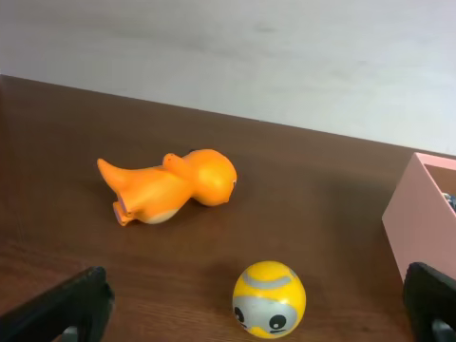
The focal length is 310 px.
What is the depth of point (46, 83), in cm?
62.7
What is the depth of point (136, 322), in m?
0.243
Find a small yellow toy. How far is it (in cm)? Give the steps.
Pixel: (269, 298)
Edges: (233, 300), (305, 300)
Size in pixels = 305 - 233 = 72 px
Actual size: about 5.5 cm
Depth = focal length * actual size / size in pixels = 310 * 5.5 / 72 = 23.7 cm
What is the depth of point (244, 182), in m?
0.431
